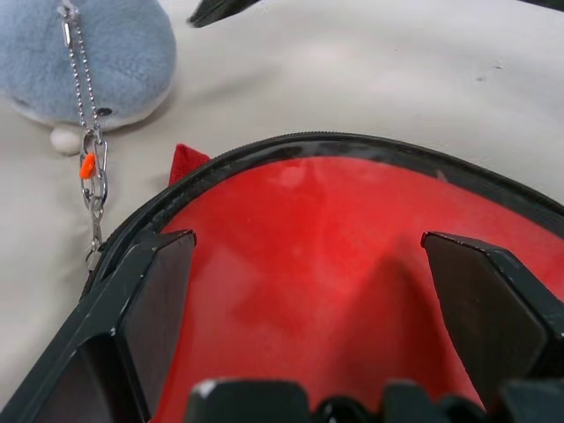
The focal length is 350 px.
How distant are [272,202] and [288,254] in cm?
2.3

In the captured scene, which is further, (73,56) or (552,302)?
(73,56)

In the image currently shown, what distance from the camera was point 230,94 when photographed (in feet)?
0.666

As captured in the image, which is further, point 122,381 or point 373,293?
point 373,293

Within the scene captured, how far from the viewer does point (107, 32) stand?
0.142 metres

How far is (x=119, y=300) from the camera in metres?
0.062

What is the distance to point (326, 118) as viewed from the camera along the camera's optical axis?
0.200 m

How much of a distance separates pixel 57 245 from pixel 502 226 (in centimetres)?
16.9

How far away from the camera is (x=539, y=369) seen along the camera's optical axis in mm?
60

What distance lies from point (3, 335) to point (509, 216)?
183mm

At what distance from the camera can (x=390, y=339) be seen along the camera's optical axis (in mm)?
100

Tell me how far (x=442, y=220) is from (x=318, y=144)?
0.194ft

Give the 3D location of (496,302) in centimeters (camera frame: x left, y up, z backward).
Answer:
(-4.4, -1.8, -7.0)

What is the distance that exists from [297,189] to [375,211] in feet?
0.101

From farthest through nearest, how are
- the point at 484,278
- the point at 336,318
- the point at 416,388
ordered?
1. the point at 336,318
2. the point at 484,278
3. the point at 416,388

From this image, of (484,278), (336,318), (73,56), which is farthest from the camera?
(73,56)

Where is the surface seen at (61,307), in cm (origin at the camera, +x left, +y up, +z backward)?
(7.3, -3.1, -11.4)

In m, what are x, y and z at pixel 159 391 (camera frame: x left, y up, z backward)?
(0.025, -0.037, -0.071)

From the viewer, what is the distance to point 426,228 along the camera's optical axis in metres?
0.128

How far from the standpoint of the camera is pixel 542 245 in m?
0.131

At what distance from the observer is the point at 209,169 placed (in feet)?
0.426

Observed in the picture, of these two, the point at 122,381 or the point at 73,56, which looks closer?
the point at 122,381

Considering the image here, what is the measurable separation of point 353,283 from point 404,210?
40 millimetres
